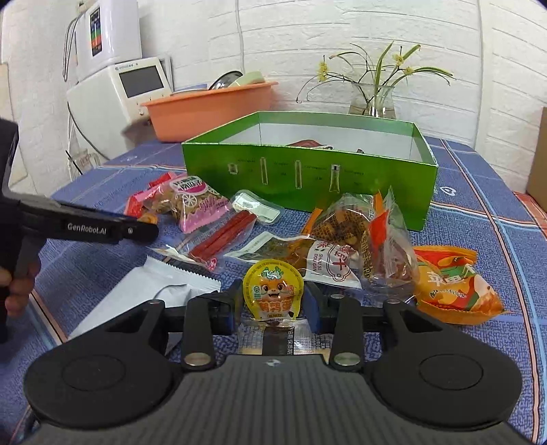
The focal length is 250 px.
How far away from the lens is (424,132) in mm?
553

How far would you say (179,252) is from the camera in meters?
0.216

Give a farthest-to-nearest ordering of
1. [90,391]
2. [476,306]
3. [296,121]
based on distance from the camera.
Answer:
[296,121], [476,306], [90,391]

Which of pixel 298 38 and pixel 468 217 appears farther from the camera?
pixel 298 38

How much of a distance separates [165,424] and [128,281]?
0.158 meters

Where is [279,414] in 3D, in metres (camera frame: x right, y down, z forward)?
(0.001, 0.037, 0.039)

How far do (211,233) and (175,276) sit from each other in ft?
0.223

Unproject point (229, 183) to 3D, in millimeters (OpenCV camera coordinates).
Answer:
(-52, -46, 287)

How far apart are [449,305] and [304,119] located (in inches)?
14.86

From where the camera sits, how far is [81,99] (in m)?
0.665

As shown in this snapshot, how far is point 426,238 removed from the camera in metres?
0.217

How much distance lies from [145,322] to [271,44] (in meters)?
0.743

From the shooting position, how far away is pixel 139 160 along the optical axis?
50.5 centimetres

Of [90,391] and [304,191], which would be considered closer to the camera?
[90,391]

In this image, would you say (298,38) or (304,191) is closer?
(304,191)

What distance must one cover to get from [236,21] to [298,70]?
0.257 metres

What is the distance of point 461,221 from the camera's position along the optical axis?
233 millimetres

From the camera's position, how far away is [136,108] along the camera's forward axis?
649 mm

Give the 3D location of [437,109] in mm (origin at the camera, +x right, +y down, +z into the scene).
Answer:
(411, -291, 503)

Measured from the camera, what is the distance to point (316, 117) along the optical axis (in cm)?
40.4

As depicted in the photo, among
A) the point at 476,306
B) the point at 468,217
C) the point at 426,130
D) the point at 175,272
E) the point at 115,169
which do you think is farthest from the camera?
the point at 426,130

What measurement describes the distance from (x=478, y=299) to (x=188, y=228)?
23.9 cm

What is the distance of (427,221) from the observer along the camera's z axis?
0.238 meters
